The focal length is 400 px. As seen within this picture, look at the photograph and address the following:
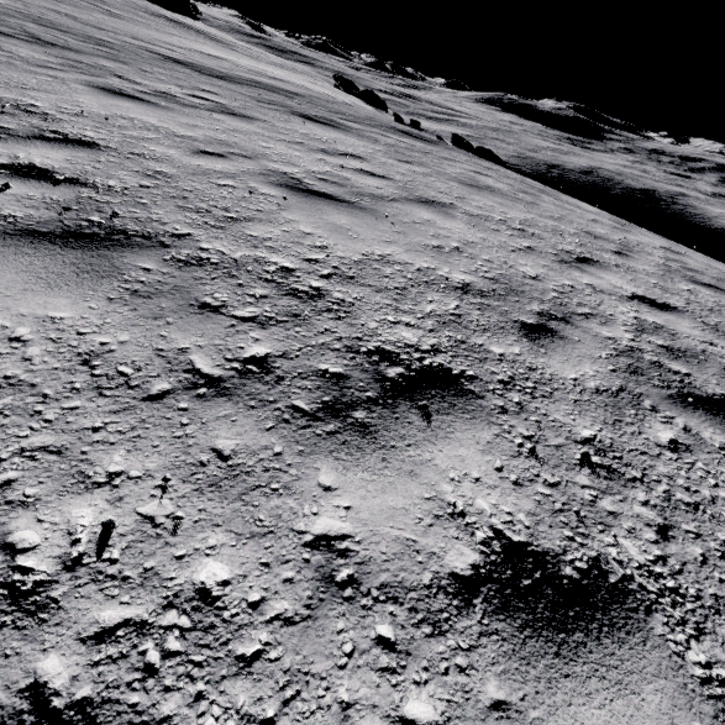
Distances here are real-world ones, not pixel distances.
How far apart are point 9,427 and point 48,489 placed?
0.31m

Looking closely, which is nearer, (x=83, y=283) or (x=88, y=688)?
(x=88, y=688)

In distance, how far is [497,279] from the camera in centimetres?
359

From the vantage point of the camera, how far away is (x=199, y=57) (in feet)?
46.8

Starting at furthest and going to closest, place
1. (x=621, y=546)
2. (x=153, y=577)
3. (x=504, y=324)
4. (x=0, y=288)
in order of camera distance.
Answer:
(x=504, y=324)
(x=0, y=288)
(x=621, y=546)
(x=153, y=577)

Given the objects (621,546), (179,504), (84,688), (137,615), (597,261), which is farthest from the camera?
(597,261)

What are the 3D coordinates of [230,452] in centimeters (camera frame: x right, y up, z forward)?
(-49, -33, 148)

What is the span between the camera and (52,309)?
6.11ft

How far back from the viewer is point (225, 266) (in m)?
2.57

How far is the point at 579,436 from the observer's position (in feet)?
6.71

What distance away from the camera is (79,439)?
4.54 ft

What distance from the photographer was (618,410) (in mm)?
2327

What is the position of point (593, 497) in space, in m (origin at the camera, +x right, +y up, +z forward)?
(1.02, -0.59, 1.73)

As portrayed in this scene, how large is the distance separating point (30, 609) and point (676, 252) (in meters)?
9.35

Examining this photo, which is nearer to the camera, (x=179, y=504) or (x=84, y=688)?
(x=84, y=688)

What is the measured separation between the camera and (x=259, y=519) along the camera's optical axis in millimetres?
1307

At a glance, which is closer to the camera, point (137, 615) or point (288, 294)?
point (137, 615)

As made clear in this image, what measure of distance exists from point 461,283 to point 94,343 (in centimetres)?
261

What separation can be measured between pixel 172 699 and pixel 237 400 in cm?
98

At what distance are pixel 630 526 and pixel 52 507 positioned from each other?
6.89 ft

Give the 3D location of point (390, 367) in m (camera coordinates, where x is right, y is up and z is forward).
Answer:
(0.15, -0.02, 2.13)

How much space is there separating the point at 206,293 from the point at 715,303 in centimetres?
600

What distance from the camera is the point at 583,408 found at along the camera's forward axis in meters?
2.26
